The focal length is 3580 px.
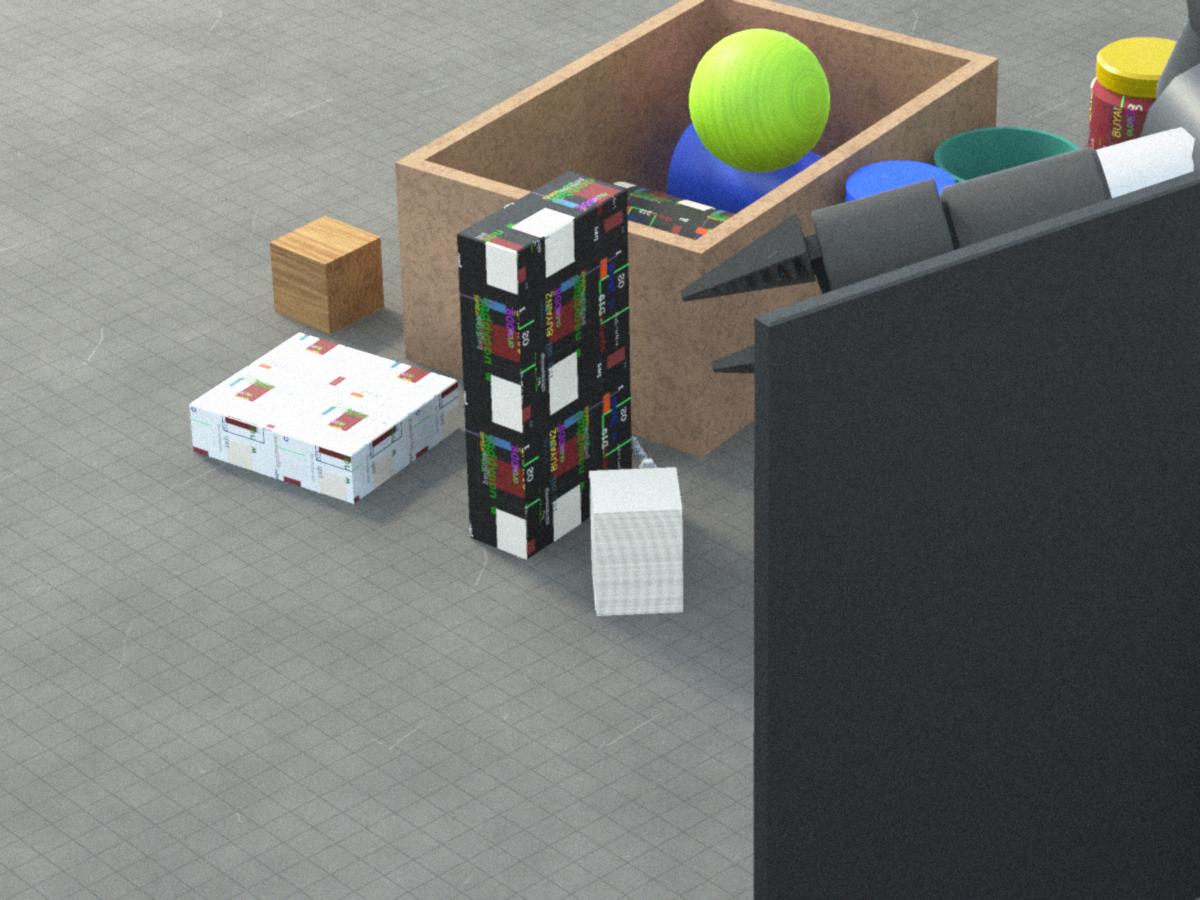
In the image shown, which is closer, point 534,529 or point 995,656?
point 995,656

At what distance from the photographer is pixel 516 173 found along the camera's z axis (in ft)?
6.590

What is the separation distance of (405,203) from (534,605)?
0.934 feet

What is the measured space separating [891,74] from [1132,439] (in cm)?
84.0

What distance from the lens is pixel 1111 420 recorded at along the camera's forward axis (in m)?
1.251

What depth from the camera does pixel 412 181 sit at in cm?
192.8

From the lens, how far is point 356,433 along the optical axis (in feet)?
6.085

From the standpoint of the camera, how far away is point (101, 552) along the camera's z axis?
5.949 feet

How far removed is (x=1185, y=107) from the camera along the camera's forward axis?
167.3 cm

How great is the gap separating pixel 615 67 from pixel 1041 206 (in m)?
0.465

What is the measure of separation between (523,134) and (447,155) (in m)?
0.070

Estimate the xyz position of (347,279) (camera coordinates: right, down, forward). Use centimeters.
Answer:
(-14.2, -9.6, 201.3)

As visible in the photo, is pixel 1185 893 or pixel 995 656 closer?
pixel 995 656

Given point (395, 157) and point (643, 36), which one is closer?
point (643, 36)

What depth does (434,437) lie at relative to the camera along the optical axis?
189.9 cm

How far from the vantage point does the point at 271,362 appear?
6.315ft

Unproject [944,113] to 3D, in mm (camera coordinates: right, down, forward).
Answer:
(193, -188, 2002)
